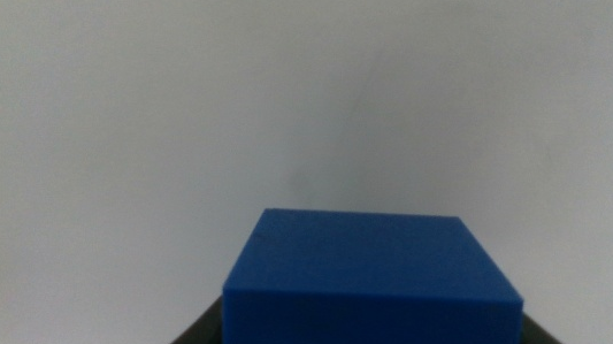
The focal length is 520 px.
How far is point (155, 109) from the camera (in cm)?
17.9
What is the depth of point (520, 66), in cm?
17.2
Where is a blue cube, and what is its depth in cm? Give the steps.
Pixel: (372, 300)
Edge pixels: (223, 306), (521, 306)
Apparent size = 521 - 223 = 298 px
Real size ≈ 5.5 cm
Depth = focal length · real size / apparent size = 520 · 5.5 / 298 = 9.6 cm
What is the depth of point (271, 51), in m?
0.173
